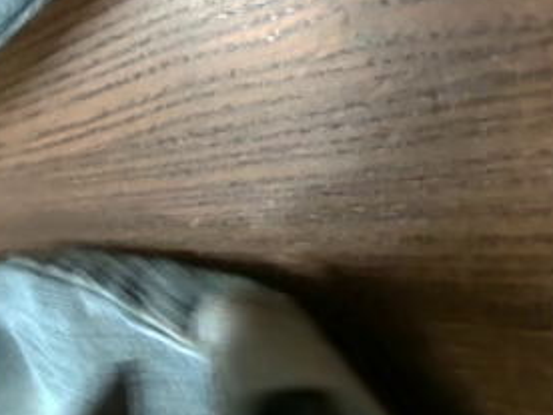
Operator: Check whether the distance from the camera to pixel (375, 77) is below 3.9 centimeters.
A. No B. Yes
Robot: A.
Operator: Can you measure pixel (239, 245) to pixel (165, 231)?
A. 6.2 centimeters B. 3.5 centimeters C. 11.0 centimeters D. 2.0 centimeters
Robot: D.
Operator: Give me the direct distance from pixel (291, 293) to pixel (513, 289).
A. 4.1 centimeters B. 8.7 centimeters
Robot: A.
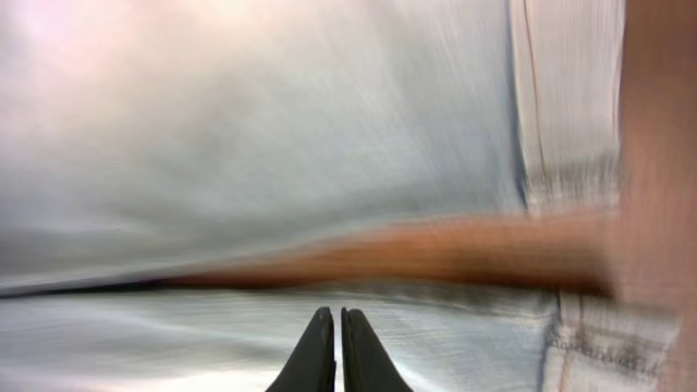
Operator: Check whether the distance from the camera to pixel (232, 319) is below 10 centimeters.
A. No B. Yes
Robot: A.
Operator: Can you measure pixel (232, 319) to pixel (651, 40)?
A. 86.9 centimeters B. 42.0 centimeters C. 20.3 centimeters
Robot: C.
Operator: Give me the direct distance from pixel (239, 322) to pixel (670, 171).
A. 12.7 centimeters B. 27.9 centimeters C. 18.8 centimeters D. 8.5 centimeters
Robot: C.
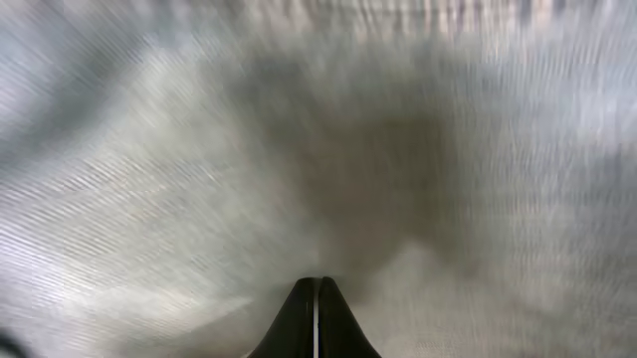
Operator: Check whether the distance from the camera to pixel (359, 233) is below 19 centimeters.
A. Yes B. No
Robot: A.
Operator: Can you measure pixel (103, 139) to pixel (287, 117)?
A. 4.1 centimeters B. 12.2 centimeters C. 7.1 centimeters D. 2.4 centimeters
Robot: A.
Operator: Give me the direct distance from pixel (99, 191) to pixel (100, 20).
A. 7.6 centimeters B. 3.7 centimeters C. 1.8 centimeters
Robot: B.
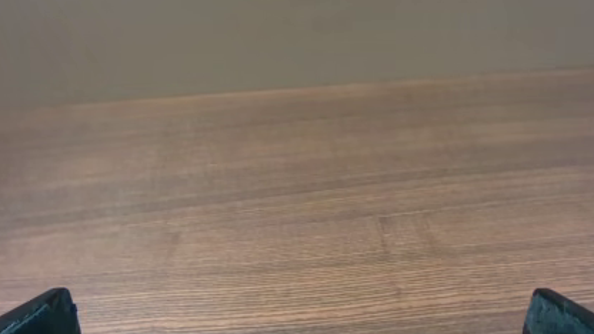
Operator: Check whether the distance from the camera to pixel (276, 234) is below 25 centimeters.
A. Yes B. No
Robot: B.
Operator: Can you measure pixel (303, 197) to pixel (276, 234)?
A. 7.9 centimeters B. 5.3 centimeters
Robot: B.
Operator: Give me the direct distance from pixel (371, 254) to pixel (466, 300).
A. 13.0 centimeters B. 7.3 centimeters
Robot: B.
